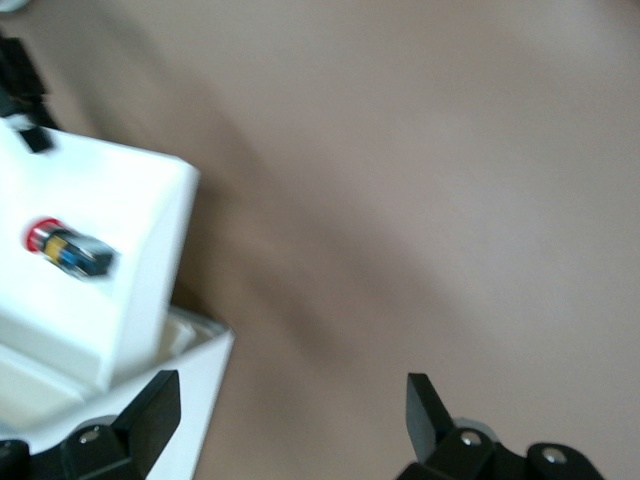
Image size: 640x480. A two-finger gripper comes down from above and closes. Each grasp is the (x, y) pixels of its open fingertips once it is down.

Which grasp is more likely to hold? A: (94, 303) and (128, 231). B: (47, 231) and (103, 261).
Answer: A

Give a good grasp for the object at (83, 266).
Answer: [[63, 282], [97, 212]]

